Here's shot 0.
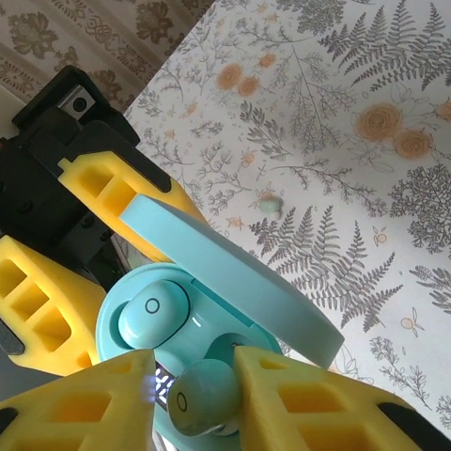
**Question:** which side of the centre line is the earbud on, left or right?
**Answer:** left

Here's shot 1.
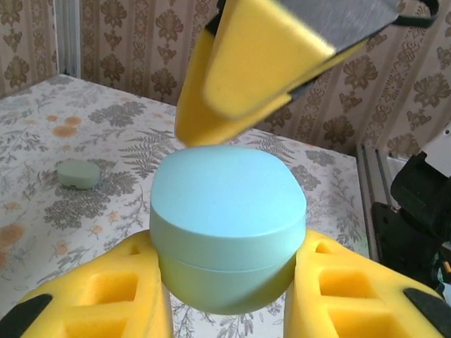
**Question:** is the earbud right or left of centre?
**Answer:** left

